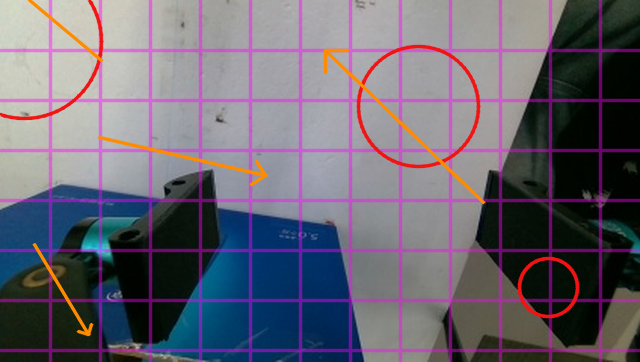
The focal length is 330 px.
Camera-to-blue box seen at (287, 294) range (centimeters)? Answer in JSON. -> {"value_cm": 20.1}
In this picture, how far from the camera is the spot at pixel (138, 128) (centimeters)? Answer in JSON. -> {"value_cm": 27.4}
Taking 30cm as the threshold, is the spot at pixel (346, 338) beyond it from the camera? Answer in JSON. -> {"value": false}
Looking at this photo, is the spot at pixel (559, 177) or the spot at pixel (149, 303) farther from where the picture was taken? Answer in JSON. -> {"value": "spot at pixel (559, 177)"}
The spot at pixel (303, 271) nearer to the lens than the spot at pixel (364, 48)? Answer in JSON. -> {"value": true}
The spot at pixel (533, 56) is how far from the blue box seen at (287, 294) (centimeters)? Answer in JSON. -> {"value_cm": 27.4}
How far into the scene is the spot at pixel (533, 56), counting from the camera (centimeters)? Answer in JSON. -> {"value_cm": 27.2}
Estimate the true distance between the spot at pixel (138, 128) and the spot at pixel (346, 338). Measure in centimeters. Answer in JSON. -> {"value_cm": 23.3}
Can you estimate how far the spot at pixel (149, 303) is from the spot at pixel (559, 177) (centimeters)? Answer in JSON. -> {"value_cm": 48.6}
